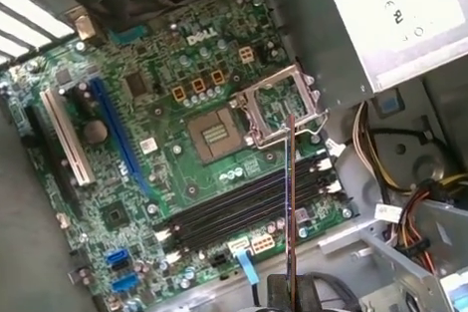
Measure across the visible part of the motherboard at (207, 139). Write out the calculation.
Physical size ≈ 25.1 cm
Opposite edges: (49, 199), (317, 98)
Size in pixels = √((317 − 49)² + (199 − 98)²) = 286 px
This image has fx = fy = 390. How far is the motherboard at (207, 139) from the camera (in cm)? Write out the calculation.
Distance from the camera = focal length × physical size ÷ size in pixels = 390 × 25.1 ÷ 286 = 34.2 cm
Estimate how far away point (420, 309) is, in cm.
26.8
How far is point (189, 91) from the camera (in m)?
0.348
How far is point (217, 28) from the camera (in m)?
0.348
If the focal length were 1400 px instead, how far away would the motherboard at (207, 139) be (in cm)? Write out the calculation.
Distance from the camera = focal length × physical size ÷ size in pixels = 1400 × 25.1 ÷ 286 = 122.9 cm
